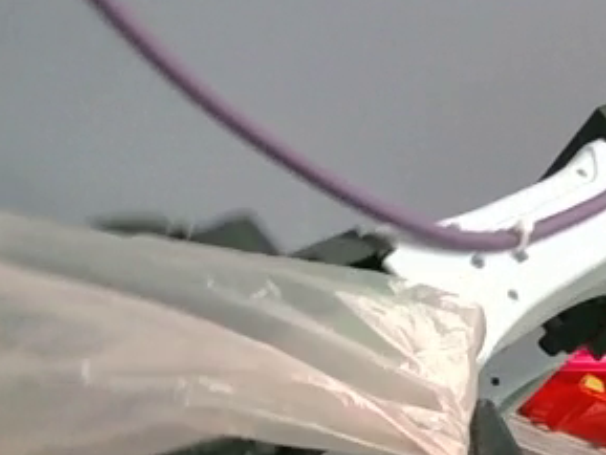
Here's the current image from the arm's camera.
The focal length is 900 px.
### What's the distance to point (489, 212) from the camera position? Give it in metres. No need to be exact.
0.36 metres

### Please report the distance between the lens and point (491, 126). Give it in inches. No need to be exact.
30 inches

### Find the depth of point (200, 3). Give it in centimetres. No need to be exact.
72 centimetres

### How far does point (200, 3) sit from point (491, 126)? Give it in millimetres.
250 millimetres

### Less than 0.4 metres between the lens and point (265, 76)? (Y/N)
N

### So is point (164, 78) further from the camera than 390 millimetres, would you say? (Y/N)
Y

